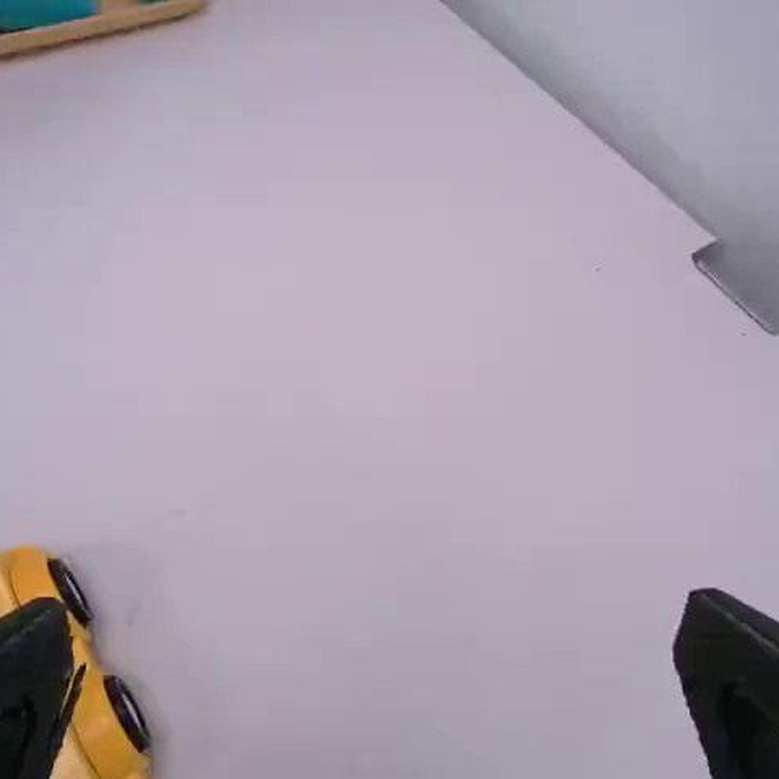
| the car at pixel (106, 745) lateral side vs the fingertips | left |
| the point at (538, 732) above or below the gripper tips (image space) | below |
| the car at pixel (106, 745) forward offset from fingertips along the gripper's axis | 57 mm |
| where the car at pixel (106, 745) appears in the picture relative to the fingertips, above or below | below |
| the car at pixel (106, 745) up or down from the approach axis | down |
